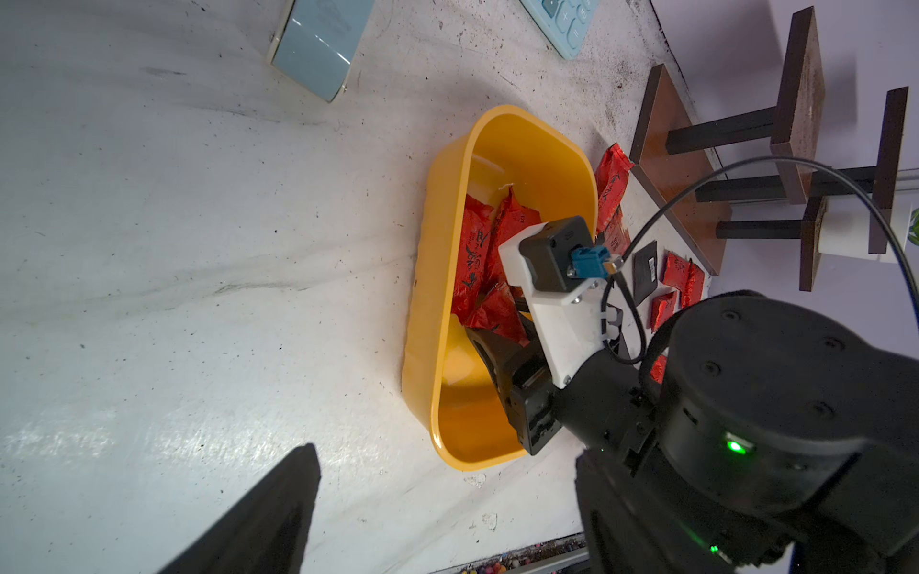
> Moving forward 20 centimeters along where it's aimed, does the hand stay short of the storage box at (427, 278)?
no
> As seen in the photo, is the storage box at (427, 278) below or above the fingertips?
above
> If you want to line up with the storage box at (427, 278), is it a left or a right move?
left
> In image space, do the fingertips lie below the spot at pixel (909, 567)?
no
